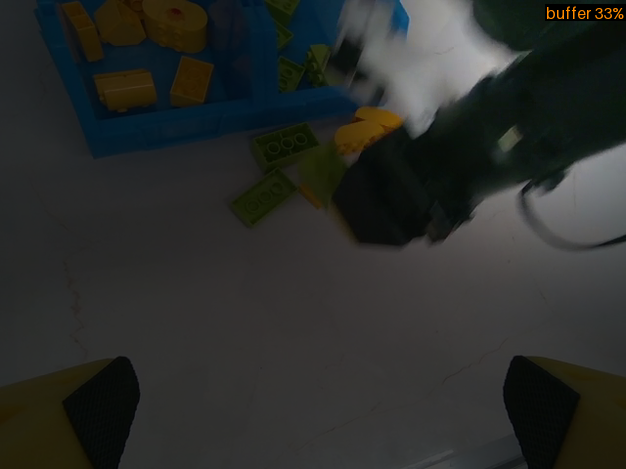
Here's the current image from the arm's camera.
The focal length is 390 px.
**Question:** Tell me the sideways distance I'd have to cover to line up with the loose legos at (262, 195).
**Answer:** left 5.3cm

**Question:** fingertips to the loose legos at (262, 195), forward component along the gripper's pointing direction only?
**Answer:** 28.4cm

